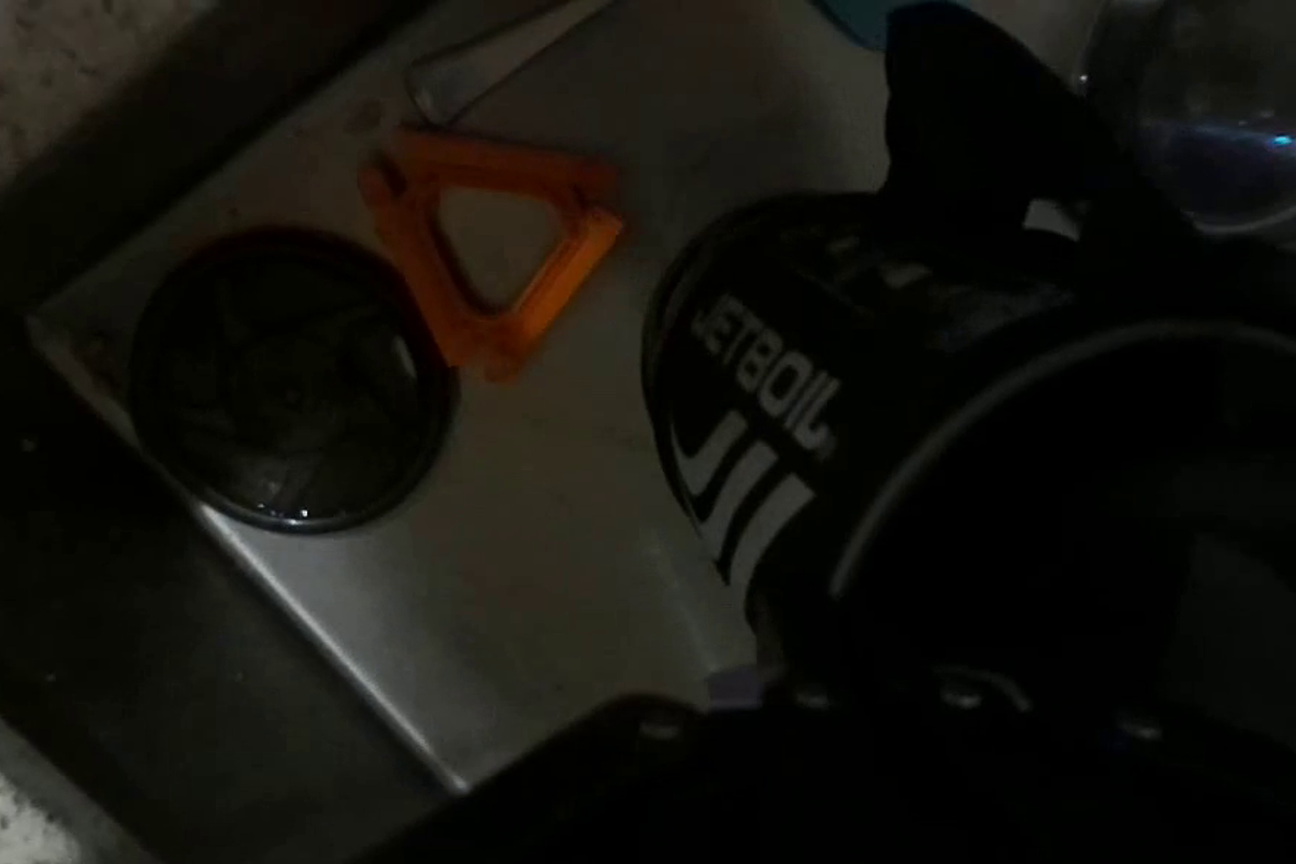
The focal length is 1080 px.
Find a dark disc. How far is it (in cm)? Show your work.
Position in the image: (293, 391)
Edge pixels: (172, 275), (413, 486)
Apparent span = √((413 − 172)² + (486 − 275)²) = 320 px
Real span ≈ 10.8 cm
Distance from the camera = focal length × real span / apparent span = 1080 × 10.8 / 320 = 36.5 cm
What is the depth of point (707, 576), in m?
0.426
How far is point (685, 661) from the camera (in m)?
0.440
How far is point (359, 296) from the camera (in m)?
0.371
